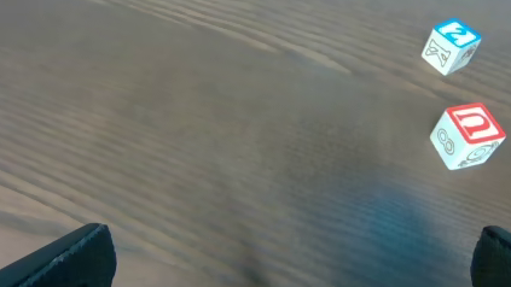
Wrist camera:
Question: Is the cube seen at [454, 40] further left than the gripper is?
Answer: no

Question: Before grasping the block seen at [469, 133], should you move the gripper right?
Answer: yes

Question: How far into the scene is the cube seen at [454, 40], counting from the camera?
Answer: 308 mm

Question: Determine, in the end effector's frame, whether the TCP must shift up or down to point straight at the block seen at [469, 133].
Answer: down

